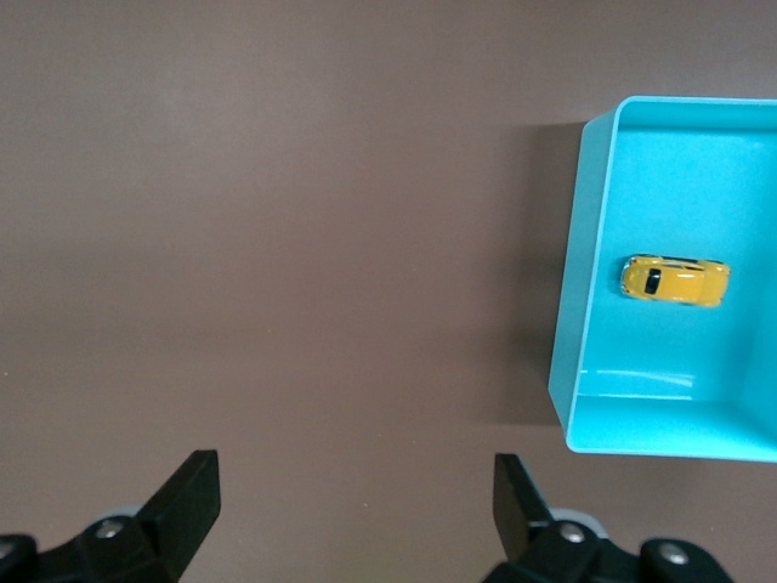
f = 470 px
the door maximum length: not visible
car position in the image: [675, 281]
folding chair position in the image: not in frame
